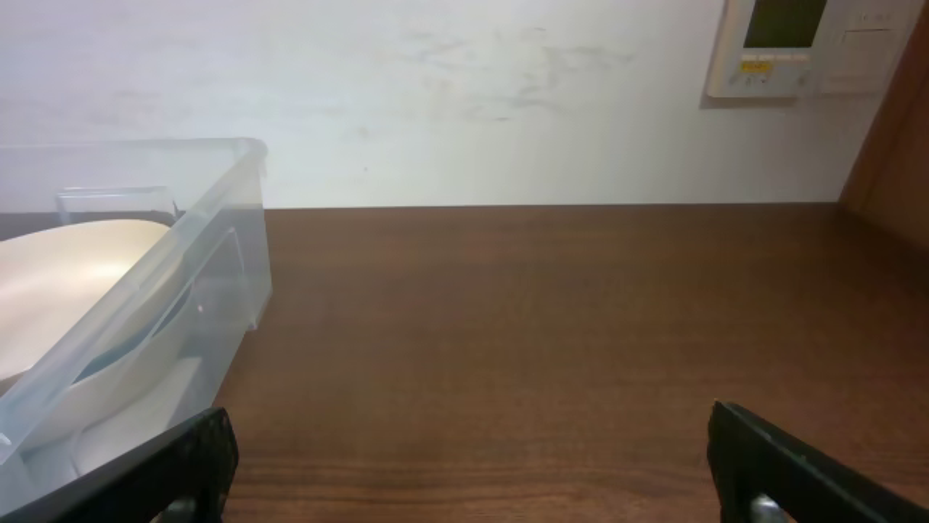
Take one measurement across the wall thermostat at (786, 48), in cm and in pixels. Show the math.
Real size ≈ 22.0 cm
Edges: (716, 48), (900, 48)
Size in pixels = 900 − 716 = 184 px
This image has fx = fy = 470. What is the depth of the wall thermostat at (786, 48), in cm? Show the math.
Depth = focal length × real size ÷ size in pixels = 470 × 22.0 ÷ 184 = 56.2 cm
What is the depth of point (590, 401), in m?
0.327
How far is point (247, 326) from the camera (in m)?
0.387
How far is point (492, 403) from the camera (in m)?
0.325
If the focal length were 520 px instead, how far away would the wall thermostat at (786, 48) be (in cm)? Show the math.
Depth = focal length × real size ÷ size in pixels = 520 × 22.0 ÷ 184 = 62.2 cm
